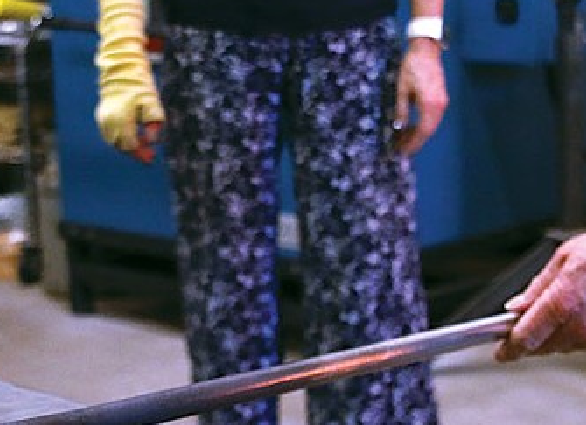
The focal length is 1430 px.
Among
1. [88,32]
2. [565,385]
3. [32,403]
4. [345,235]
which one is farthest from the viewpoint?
[88,32]

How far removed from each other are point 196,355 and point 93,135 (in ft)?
6.51

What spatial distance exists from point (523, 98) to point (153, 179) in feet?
3.17

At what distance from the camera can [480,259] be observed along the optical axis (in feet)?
12.3

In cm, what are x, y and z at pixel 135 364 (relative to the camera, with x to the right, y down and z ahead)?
(-38, 36, 341)

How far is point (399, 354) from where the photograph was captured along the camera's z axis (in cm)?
108

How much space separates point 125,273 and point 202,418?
187 cm

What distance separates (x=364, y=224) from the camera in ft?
6.09

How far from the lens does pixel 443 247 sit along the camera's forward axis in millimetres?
3439

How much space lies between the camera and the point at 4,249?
14.6 feet

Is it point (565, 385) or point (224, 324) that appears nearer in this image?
point (224, 324)

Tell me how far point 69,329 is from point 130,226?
33cm

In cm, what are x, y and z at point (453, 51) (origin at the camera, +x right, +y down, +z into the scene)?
(38, -38, 340)

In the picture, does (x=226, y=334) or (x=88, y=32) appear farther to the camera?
(x=88, y=32)

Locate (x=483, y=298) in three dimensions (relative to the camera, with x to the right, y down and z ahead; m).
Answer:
(0.40, 0.18, 2.99)

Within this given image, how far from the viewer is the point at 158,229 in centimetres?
368

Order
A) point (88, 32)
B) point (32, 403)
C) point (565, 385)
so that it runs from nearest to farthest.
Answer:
1. point (32, 403)
2. point (565, 385)
3. point (88, 32)

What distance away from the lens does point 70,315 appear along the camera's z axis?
3.98 m

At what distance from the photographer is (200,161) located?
1873 mm

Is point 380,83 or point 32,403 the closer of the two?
point 32,403

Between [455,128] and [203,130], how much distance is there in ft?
5.39

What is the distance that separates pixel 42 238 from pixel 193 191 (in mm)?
2449

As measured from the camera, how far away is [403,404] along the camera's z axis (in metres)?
1.86
